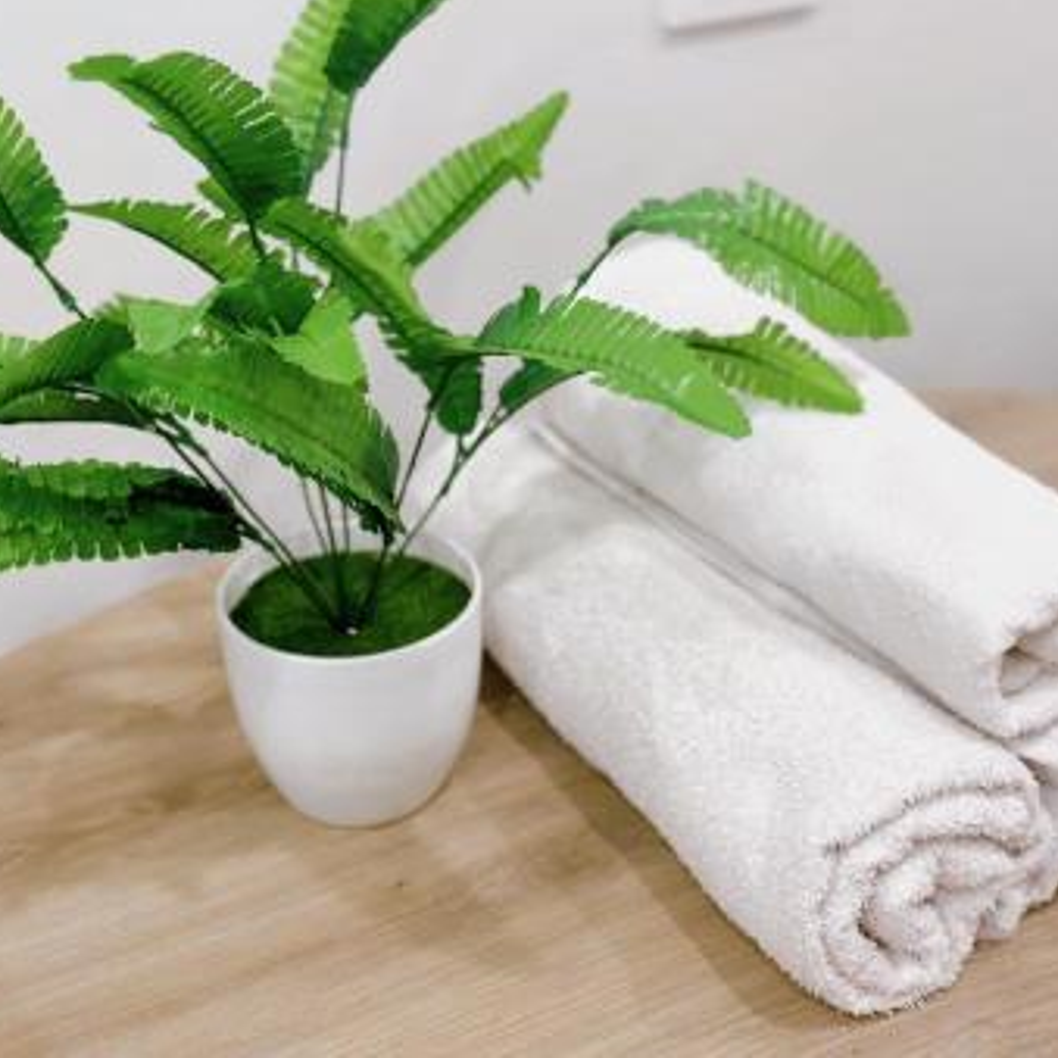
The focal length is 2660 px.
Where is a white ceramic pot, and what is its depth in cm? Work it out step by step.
Pixel: (357, 706)
Endpoints: (238, 713), (475, 697)
Span in the image = √((475 − 238)² + (713 − 697)²) = 238 px
True span ≈ 8.5 cm
Distance from the camera = focal length × true span ÷ span in the image = 2660 × 8.5 ÷ 238 = 95.0 cm
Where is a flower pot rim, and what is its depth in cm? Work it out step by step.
Pixel: (351, 663)
Endpoints: (220, 610), (482, 591)
Span in the image = √((482 − 220)² + (610 − 591)²) = 263 px
True span ≈ 9.9 cm
Distance from the camera = focal length × true span ÷ span in the image = 2660 × 9.9 ÷ 263 = 100.1 cm
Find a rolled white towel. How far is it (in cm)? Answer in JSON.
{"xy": [903, 535], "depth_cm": 94.5}
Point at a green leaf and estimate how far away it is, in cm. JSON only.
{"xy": [29, 538], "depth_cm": 91.7}
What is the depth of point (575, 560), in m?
1.028
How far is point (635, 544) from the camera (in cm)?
102.8
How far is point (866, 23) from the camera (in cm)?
127.1
